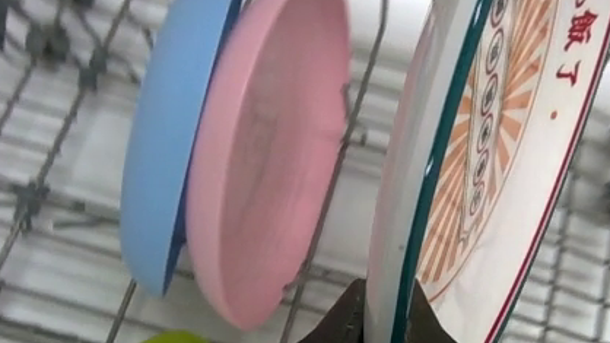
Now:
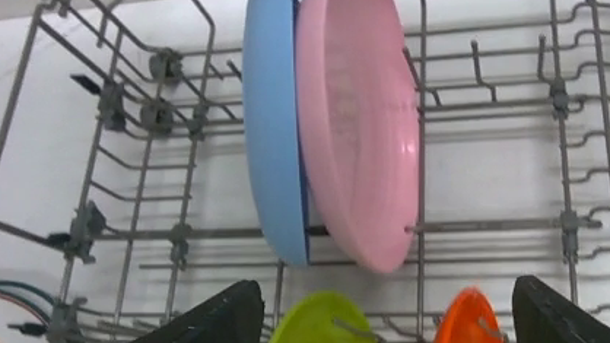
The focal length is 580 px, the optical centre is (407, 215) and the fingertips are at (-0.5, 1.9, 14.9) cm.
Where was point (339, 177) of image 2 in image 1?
[218, 237]
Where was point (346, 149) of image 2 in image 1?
[246, 175]
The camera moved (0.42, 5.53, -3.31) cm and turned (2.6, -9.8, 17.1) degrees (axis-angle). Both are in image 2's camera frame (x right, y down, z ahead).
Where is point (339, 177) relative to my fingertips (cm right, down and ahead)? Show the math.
Same point in image 1: (218, 237)
Lens distortion: small
Without the rotation = (218, 237) rotated by (-2.6, 9.8, -17.1) degrees = (339, 300)
Disparity in y = 300 − 177 = 123 px
Pixels from centre = 300 − 215 = 85 px
Depth = (focal length × move down − pixels from centre × move ahead) / disparity = (580 × 5.53 − 85 × (-3.31)) / 123 = (3207.4 − (-281.35)) / 123 = 3488.75 / 123 = 28.4 cm
Right of the camera = (x − centre x) × depth / focal length = (339 − 407) × 28.4 / 580 = -3.3 cm
Down from the camera = (y − centre y) × depth / focal length = (177 − 215) × 28.4 / 580 = -1.9 cm
From the fingertips = (right, down, depth) − fingertips = (-3.3, -1.9, 28.4) − (-0.5, 1.9, 14.9) = (-2.8, -3.8, 13.5) cm
Between the fingers? no
